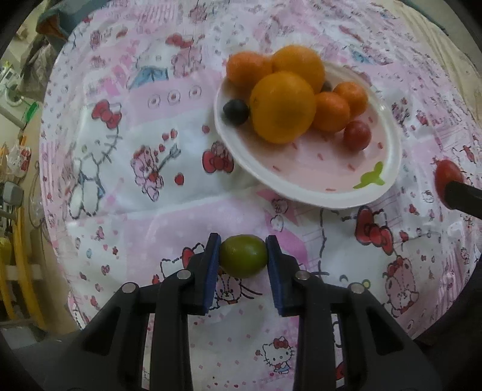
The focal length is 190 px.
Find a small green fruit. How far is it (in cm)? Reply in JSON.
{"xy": [242, 256], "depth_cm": 10.4}
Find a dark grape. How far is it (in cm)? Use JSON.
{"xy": [236, 112], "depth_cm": 14.4}
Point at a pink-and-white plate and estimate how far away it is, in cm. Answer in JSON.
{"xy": [316, 171], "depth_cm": 15.6}
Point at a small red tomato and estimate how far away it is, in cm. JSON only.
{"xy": [357, 135], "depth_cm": 14.6}
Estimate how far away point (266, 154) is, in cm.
15.5
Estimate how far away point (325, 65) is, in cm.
17.6
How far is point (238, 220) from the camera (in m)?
0.146
